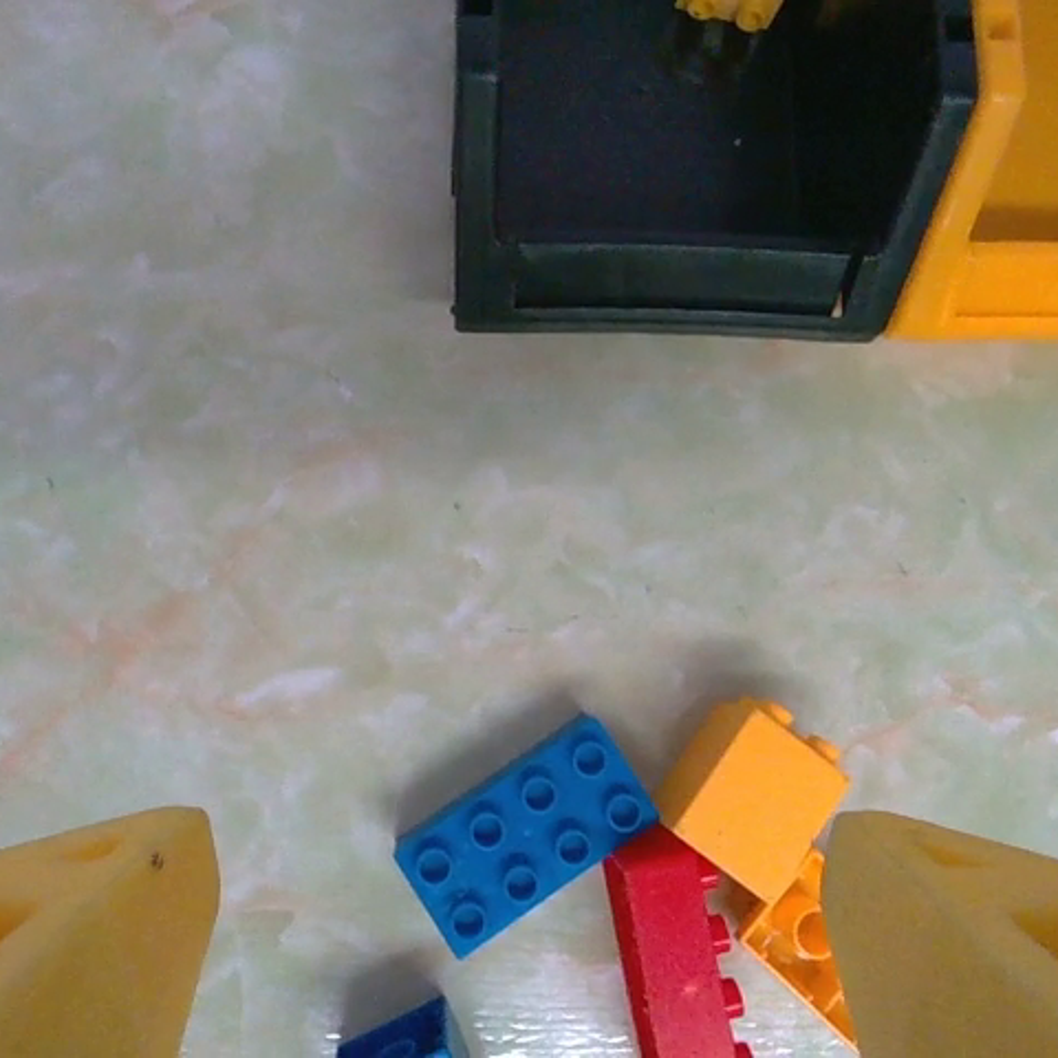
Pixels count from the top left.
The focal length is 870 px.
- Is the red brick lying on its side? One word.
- Yes
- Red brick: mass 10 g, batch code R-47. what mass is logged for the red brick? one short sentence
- The red brick's logged mass is 10 g.
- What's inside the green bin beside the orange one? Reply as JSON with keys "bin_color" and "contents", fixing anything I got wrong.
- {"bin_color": "black", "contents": "yellow brick"}
- How broad is the orange lego seen at (x=752, y=790), in centimeters?
- 4.0 centimetres
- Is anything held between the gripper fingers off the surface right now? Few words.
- No, nothing is being held.
